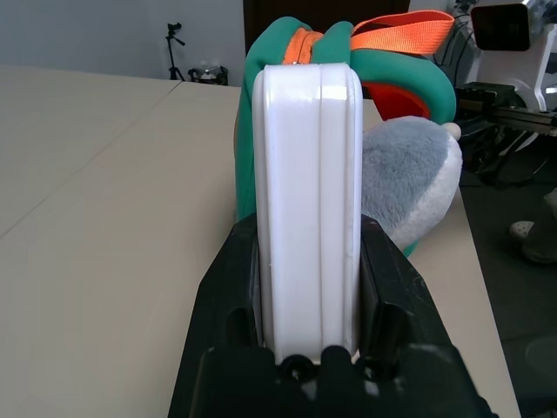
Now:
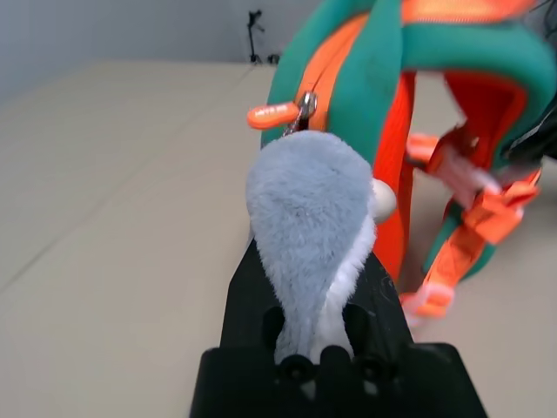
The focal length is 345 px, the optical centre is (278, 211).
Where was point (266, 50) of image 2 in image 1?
[187, 64]
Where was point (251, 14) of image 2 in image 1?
[171, 26]
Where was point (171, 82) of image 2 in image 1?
[92, 87]
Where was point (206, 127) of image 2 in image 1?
[138, 136]
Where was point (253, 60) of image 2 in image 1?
[172, 73]
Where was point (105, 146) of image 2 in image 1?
[17, 152]
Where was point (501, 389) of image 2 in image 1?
hidden
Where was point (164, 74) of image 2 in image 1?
[83, 78]
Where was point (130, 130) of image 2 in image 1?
[47, 135]
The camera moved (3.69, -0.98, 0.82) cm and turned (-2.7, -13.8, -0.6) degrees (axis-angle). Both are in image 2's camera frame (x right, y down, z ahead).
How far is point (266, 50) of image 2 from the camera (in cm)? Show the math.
In image 1: (187, 64)
Lens distortion: small
With the camera's turn undone = (187, 64) rotated by (2.7, 13.8, 0.6) degrees = (273, 49)
Shift in x = 273 - 266 = 7 px, too small to triangulate
Estimated depth: about 244.2 cm
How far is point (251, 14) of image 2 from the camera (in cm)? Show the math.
In image 1: (171, 26)
Lens distortion: small
With the camera's turn undone = (171, 26) rotated by (2.7, 13.8, 0.6) degrees = (258, 12)
Shift in x = 258 - 251 = 7 px, too small to triangulate
Estimated depth: about 229.9 cm
